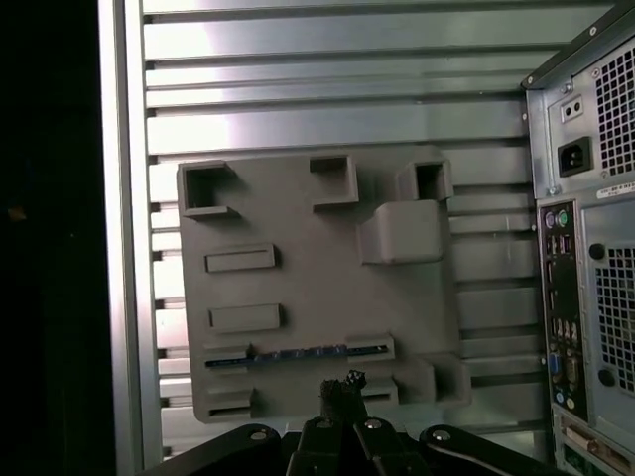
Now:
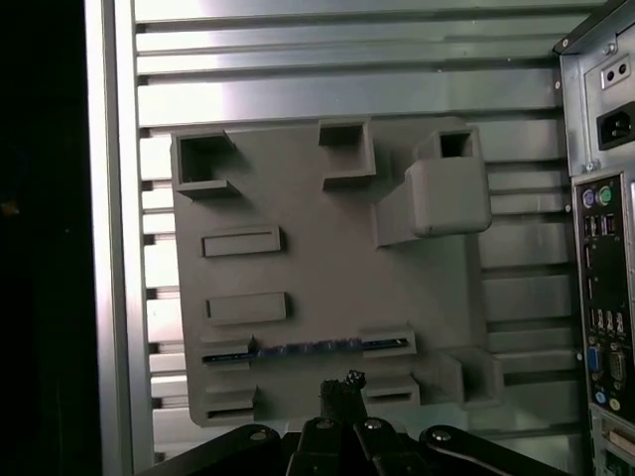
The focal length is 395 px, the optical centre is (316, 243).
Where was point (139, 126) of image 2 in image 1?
[148, 154]
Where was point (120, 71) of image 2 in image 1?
[131, 107]
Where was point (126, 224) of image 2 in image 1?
[137, 243]
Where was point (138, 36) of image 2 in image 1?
[147, 72]
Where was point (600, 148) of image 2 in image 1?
[561, 175]
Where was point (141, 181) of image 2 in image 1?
[150, 204]
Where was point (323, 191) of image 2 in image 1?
[314, 214]
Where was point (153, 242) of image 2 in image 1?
[161, 258]
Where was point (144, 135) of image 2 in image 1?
[153, 161]
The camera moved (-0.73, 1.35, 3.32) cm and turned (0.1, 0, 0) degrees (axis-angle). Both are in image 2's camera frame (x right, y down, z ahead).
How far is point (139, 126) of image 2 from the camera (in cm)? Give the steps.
In image 1: (148, 154)
Lens distortion: small
Corrected for the turn = (148, 154) rotated by (-0.1, 0, 0) degrees = (148, 155)
Shift in y = 155 - 126 = 29 px
Pixels from centre = 155 - 243 = -88 px
Depth = (focal length * move down - pixels from centre * move ahead) / shift = (395 * 1.35 - (-88) * 3.32) / 29 = (533.25 - (-292.16)) / 29 = 825.41 / 29 = 28.5 cm
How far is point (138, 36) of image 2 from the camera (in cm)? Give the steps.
In image 1: (147, 72)
Lens distortion: small
Corrected for the turn = (147, 72) rotated by (-0.1, 0, 0) degrees = (147, 73)
Shift in y = 73 - 36 = 37 px
Pixels from centre = 73 - 243 = -170 px
Depth = (focal length * move down - pixels from centre * move ahead) / shift = (395 * 1.35 - (-170) * 3.32) / 37 = (533.25 - (-564.4)) / 37 = 1097.65 / 37 = 29.7 cm
